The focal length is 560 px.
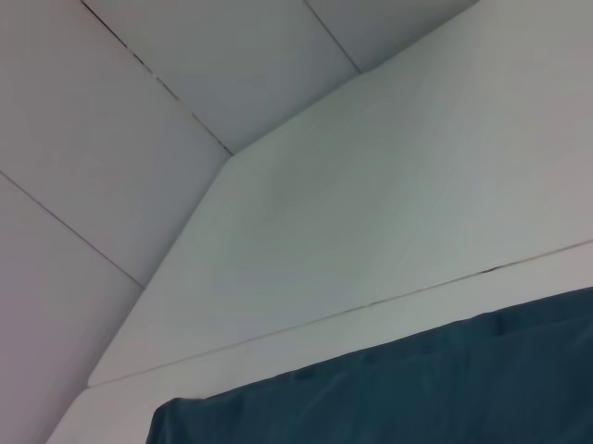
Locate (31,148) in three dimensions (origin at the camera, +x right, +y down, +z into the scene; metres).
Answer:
(-0.442, -0.125, 0.928)

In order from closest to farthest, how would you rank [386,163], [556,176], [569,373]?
[569,373]
[556,176]
[386,163]

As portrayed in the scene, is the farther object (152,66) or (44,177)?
(152,66)

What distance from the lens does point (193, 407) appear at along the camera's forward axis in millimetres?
572

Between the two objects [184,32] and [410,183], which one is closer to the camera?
[410,183]

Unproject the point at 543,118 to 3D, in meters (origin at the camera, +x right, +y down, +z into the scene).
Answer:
(0.219, -0.096, 0.514)

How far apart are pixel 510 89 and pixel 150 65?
775mm

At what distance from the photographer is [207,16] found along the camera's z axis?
1.018 meters

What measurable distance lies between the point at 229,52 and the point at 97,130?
28.3 cm

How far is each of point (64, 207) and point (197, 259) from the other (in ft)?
0.803

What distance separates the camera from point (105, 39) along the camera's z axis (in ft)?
3.557

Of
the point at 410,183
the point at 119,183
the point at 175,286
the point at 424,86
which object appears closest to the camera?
the point at 410,183

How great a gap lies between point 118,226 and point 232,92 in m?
0.350

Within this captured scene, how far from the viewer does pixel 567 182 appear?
430mm

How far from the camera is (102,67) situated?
1066mm

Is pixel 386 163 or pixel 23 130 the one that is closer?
pixel 386 163

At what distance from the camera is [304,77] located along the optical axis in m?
1.056

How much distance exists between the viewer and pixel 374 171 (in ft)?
2.236

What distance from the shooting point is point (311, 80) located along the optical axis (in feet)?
3.464

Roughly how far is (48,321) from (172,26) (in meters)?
0.572

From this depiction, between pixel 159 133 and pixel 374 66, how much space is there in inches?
17.67

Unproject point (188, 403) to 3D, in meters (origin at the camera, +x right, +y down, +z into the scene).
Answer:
(-0.117, 0.186, 0.585)

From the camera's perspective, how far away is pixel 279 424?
18.37 inches
